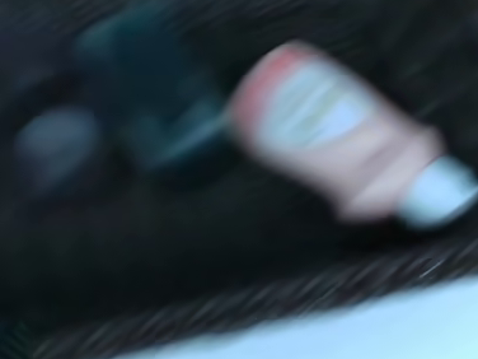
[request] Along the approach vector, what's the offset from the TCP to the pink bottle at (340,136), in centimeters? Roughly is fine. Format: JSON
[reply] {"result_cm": 21}
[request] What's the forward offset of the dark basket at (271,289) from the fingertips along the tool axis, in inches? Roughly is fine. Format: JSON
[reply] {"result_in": 5}
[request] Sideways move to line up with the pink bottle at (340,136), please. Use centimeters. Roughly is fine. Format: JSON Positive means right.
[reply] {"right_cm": 3}
